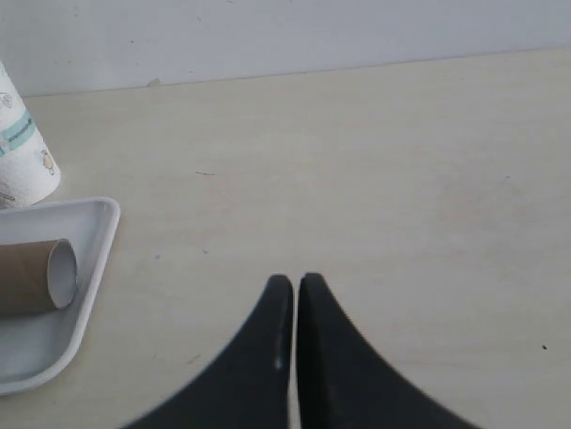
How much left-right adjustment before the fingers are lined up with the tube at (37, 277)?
Roughly 17.7 cm left for the tube at (37, 277).
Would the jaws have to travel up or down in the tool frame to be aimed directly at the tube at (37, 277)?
The gripper should go down.
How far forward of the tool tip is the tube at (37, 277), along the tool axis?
17.8 cm ahead.
